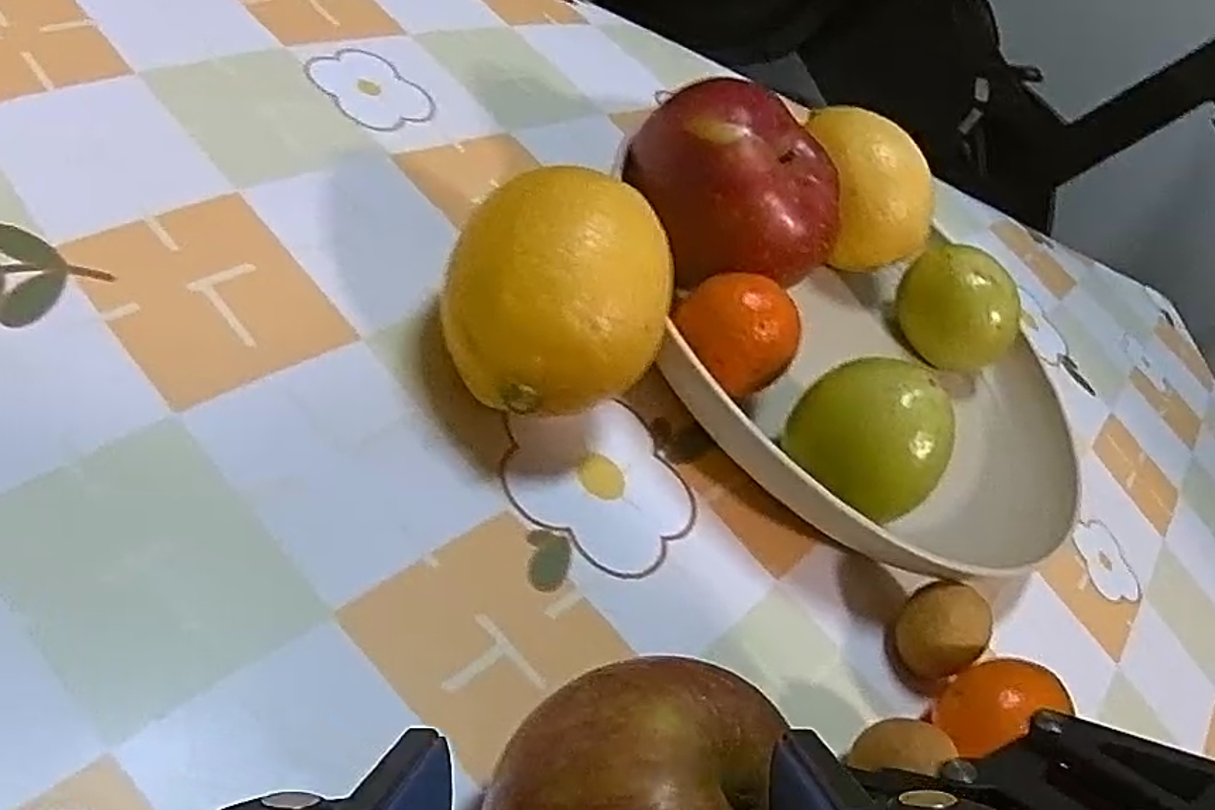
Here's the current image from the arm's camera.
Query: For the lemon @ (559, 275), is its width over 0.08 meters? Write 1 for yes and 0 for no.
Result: 0
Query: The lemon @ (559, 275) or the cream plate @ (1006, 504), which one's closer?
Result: The lemon.
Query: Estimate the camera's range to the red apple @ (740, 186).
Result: Maybe 28.3 centimeters.
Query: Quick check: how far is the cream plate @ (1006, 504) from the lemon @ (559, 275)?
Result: About 19.8 centimeters, straight-line.
